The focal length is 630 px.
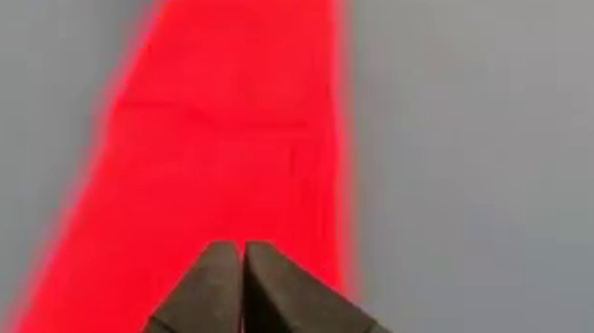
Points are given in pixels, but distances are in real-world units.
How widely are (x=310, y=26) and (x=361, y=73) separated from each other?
0.06 m

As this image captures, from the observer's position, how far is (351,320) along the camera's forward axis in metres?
0.08

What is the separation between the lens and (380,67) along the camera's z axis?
364 millimetres

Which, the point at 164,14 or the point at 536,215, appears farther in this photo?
the point at 164,14

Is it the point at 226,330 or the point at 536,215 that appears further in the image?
the point at 536,215

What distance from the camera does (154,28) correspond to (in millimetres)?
379

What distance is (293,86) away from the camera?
342 mm

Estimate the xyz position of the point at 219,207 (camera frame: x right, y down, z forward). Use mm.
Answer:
(-34, 17, 269)

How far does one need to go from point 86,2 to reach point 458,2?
24.2 centimetres

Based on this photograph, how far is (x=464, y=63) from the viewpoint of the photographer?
1.217 ft

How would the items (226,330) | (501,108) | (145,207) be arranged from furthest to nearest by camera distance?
(501,108) → (145,207) → (226,330)

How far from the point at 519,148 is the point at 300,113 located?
103 mm

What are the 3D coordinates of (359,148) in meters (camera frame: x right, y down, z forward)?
(0.027, -0.008, 0.307)

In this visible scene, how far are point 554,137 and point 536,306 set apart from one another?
107 millimetres

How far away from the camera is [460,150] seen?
0.31 meters

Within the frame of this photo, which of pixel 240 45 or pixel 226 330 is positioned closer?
pixel 226 330

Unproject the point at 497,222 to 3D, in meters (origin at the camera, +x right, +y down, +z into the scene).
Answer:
(0.080, 0.023, 0.278)

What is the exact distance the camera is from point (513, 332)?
237 mm

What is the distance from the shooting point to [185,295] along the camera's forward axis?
0.08 meters

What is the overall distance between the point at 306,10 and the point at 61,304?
25.4cm

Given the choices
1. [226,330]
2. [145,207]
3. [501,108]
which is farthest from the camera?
[501,108]

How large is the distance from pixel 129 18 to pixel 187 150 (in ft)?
0.46

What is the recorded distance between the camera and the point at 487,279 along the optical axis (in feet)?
0.84
